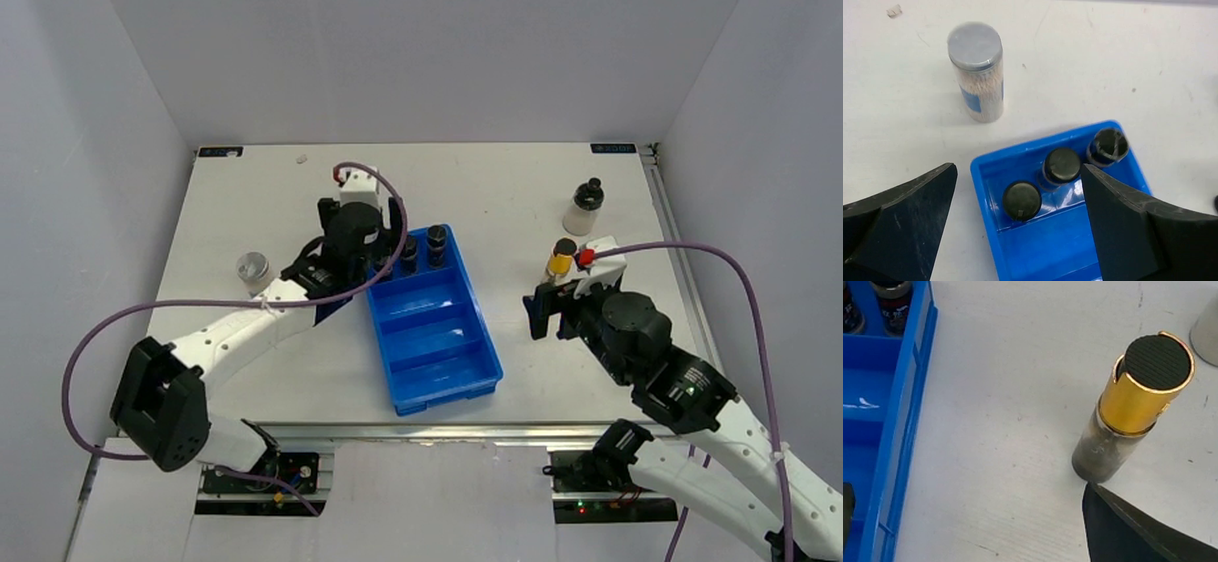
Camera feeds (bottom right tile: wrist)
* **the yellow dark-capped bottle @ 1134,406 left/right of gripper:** Right
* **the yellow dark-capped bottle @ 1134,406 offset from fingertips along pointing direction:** 104 mm
